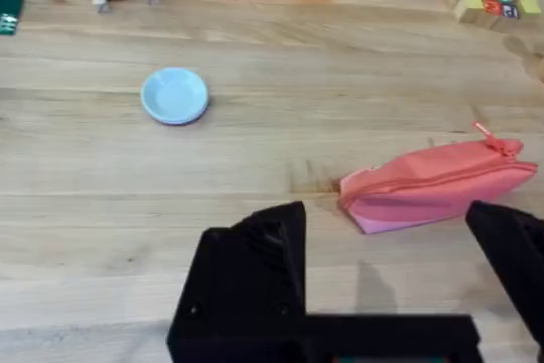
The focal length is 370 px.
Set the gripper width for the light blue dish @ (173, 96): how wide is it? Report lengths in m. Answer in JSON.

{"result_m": 0.082}

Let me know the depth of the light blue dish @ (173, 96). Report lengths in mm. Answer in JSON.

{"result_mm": 465}

